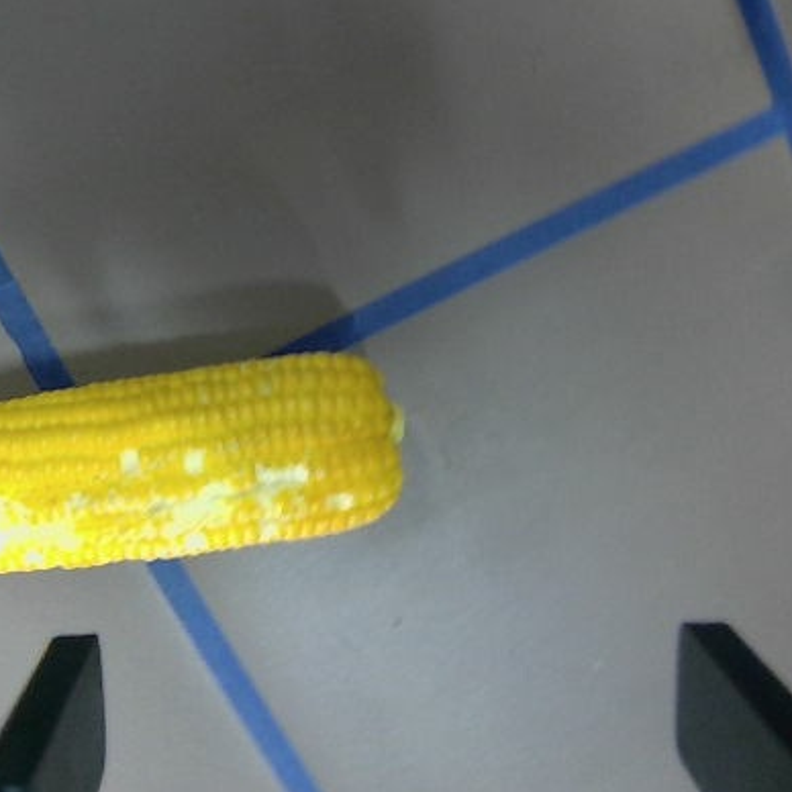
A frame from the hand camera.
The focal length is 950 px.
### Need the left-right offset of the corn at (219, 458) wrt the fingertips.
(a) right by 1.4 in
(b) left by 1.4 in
(b)

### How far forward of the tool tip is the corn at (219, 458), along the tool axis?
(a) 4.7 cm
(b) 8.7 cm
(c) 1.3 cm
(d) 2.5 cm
(b)

